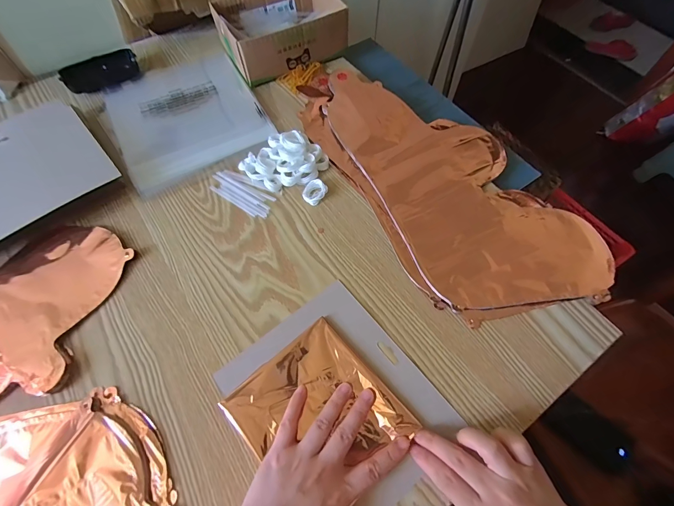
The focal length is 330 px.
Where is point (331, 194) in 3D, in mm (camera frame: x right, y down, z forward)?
(-8, -77, 440)

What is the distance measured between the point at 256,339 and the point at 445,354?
19.7 cm

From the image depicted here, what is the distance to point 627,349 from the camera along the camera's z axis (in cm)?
71.2

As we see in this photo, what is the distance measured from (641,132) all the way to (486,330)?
5.545 ft

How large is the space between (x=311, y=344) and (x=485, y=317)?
0.619 ft

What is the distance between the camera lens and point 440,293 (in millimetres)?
369

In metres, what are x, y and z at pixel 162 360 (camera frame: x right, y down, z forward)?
(-0.179, 0.111, 0.344)

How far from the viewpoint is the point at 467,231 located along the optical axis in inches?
15.82

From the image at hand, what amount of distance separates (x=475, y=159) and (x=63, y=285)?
531 mm

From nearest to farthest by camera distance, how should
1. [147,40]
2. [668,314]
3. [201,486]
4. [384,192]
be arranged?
[201,486]
[384,192]
[147,40]
[668,314]

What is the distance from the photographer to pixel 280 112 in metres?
0.512

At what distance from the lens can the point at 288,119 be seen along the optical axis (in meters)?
0.501

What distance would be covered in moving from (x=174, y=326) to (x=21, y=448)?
15.7 centimetres

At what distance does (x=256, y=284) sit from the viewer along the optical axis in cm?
38.2

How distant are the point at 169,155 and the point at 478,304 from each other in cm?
44.9

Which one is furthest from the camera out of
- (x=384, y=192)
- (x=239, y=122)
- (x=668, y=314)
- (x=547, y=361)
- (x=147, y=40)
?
(x=668, y=314)

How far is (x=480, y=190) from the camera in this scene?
1.426 feet

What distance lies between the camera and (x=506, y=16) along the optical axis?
179.4 cm

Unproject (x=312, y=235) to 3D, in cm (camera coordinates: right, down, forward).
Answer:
(-3.0, -2.1, 41.2)

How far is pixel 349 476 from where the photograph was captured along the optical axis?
0.281m

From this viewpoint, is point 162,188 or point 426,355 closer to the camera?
point 426,355

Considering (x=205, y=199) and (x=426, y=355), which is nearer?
(x=426, y=355)

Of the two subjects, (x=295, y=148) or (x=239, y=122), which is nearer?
(x=295, y=148)
